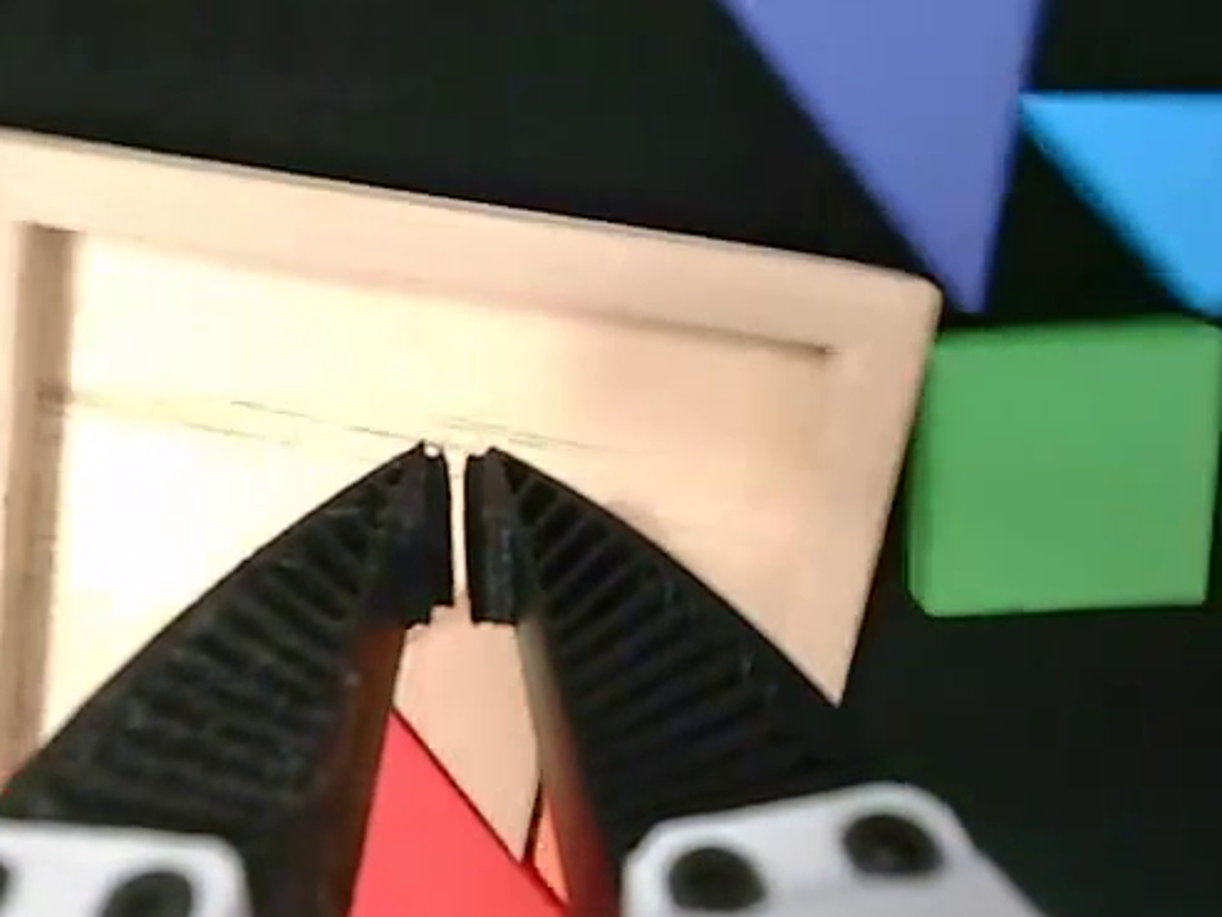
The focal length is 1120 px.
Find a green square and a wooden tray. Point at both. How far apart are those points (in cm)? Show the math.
Green square: at (1069, 439), depth ≈ 14.3 cm
Wooden tray: at (182, 350), depth ≈ 15.0 cm
Gap across the image ≈ 11.5 cm
Depth gap = 15.0 - 14.3 = 0.7 cm
Total distance = √(gap across the image² + depth gap²) = √(11.5² + 0.7²) = 11.5 cm
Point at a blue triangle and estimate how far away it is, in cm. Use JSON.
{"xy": [891, 11], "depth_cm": 13.6}
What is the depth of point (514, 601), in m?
0.12
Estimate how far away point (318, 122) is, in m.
0.14
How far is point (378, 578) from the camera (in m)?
0.11
